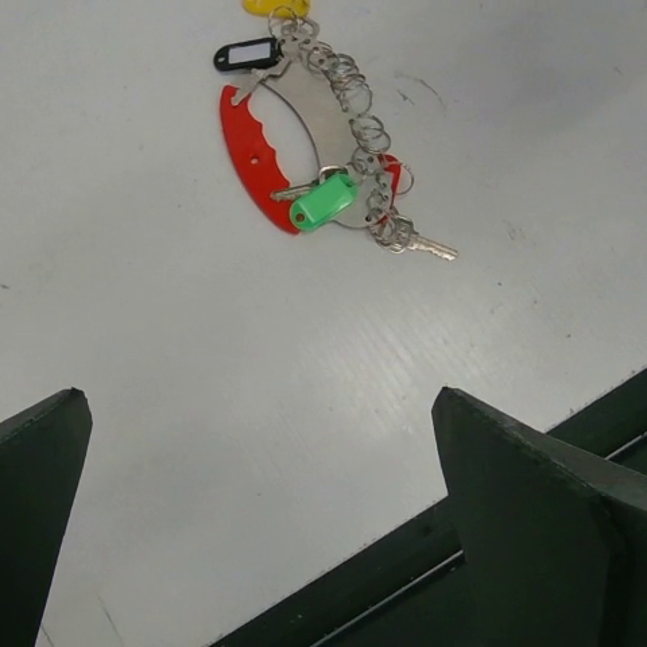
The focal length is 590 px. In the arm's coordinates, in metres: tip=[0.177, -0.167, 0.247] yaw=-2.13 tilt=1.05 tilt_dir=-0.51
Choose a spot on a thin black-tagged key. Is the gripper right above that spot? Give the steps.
Thin black-tagged key: pixel (252, 54)
Going straight down, the gripper lands at: (301, 420)
Gap right in the image ≈ -0.032 m
Gap up in the image ≈ 0.254 m
Image right, in the arm's axes = (cos(yaw), sin(yaw)) = (cos(-2.13), sin(-2.13)) = (-0.531, -0.848)
Image up, in the arm's axes = (-sin(yaw), cos(yaw)) = (0.848, -0.531)
Move = gap right · image right + gap up · image up = -0.032 · (-0.531, -0.848) + 0.254 · (0.848, -0.531) = (0.232, -0.108) m
Goal = tip + move = (0.177, -0.167) + (0.232, -0.108) = (0.409, -0.275) m
Distance to move = √(0.232² + (-0.108)²) = 0.256 m
Lined up (within 0.02 m)? 0.256 ≥ 0.02, so no
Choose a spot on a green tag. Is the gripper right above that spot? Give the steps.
Green tag: pixel (316, 208)
Going straight down, the gripper lands at: (301, 420)
Gap right in the image ≈ 0.012 m
Gap up in the image ≈ 0.136 m
Image right, in the arm's axes = (cos(yaw), sin(yaw)) = (cos(-2.13), sin(-2.13)) = (-0.531, -0.848)
Image up, in the arm's axes = (-sin(yaw), cos(yaw)) = (0.848, -0.531)
Move = gap right · image right + gap up · image up = 0.012 · (-0.531, -0.848) + 0.136 · (0.848, -0.531) = (0.109, -0.082) m
Goal = tip + move = (0.177, -0.167) + (0.109, -0.082) = (0.286, -0.249) m
Distance to move = √(0.109² + (-0.082)²) = 0.136 m
Lined up (within 0.02 m)? 0.136 ≥ 0.02, so no
